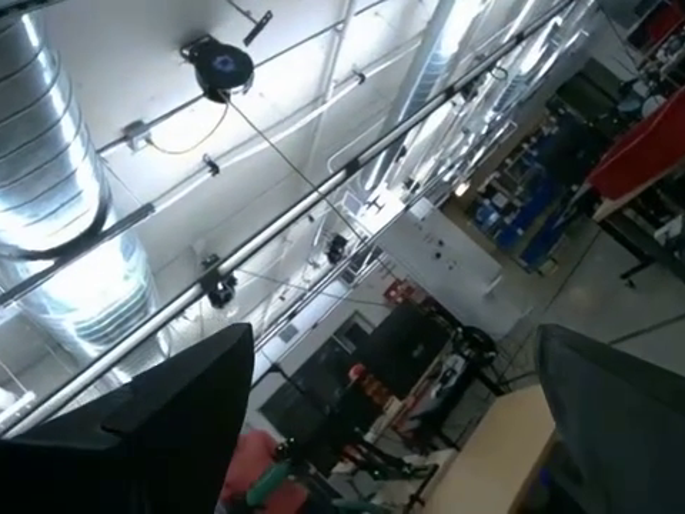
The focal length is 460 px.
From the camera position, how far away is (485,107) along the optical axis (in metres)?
5.313

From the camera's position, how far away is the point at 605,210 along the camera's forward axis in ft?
9.002

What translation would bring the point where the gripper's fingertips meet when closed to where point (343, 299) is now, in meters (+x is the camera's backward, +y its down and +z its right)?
(-5.180, 0.461, -0.002)

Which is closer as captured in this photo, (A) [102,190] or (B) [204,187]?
(A) [102,190]

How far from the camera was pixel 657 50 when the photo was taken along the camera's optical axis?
189.27 inches

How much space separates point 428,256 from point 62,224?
14.611ft

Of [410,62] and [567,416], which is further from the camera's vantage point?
[410,62]

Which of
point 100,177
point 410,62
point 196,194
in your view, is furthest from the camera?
point 410,62

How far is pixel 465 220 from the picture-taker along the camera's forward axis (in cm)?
567.8

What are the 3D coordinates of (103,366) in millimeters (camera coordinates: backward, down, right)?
(-2226, 523, -1143)

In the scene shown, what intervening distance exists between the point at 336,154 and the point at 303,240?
122.0 centimetres

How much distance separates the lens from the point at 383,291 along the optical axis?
17.941 feet

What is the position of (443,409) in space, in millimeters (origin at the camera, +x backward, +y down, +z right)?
(-2728, 906, 600)

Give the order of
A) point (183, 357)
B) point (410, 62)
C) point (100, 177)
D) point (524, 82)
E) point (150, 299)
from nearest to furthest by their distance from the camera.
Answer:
point (183, 357)
point (100, 177)
point (150, 299)
point (410, 62)
point (524, 82)

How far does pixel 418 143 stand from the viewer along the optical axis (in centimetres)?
548.3

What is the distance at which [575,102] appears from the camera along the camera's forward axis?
15.979ft

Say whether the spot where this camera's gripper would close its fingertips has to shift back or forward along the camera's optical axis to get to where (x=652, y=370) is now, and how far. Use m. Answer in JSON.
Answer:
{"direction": "back", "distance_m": 0.031}

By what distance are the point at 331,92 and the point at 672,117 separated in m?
2.378

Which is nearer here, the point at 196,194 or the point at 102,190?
the point at 102,190

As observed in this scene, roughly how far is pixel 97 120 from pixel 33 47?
102.7cm

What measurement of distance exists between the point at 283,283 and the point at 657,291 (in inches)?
143.91

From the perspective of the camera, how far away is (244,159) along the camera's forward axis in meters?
3.558

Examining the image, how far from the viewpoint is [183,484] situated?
7.2 centimetres

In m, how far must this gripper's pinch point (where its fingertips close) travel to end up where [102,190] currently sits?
2.084

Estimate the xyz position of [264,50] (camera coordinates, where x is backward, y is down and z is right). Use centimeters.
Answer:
(-284.6, -126.2, -47.5)

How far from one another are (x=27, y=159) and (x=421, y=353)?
2299 mm

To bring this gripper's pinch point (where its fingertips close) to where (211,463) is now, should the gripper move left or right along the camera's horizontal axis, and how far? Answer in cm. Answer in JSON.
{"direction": "left", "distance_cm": 3.7}
